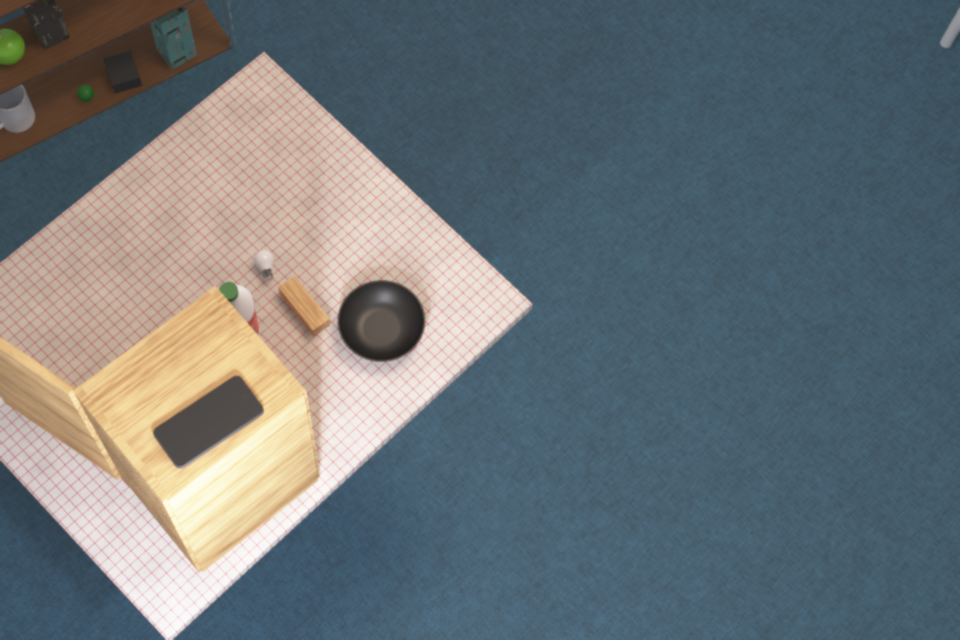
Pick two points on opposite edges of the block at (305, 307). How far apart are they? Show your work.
Actual size ≈ 10.7 cm
Opposite edges: (285, 282), (323, 329)
Apparent size = √((323 − 285)² + (329 − 282)²) = 60 px
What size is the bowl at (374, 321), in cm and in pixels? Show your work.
Actual size ≈ 14.8 cm
Opposite edges: (337, 321), (425, 321)
Apparent size = 425 − 337 = 88 px
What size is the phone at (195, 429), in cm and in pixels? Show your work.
Actual size ≈ 14.4 cm
Opposite edges: (164, 451), (252, 392)
Apparent size = √((252 − 164)² + (451 − 392)²) = 106 px
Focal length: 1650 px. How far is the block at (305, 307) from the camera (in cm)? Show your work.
Depth = focal length × actual size / apparent size = 1650 × 10.7 / 60 = 294.2 cm
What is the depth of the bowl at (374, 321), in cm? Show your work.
Depth = focal length × actual size / apparent size = 1650 × 14.8 / 88 = 277.5 cm
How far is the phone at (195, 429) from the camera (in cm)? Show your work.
Depth = focal length × actual size / apparent size = 1650 × 14.4 / 106 = 224.2 cm
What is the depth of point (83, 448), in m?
2.612
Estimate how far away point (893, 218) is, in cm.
392.1
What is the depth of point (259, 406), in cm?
228.1
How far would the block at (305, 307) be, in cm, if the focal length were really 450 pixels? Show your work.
Depth = focal length × actual size / apparent size = 450 × 10.7 / 60 = 80.2 cm
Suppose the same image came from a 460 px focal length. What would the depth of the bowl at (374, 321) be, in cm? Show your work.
Depth = focal length × actual size / apparent size = 460 × 14.8 / 88 = 77.4 cm
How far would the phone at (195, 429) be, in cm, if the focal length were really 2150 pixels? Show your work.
Depth = focal length × actual size / apparent size = 2150 × 14.4 / 106 = 292.1 cm
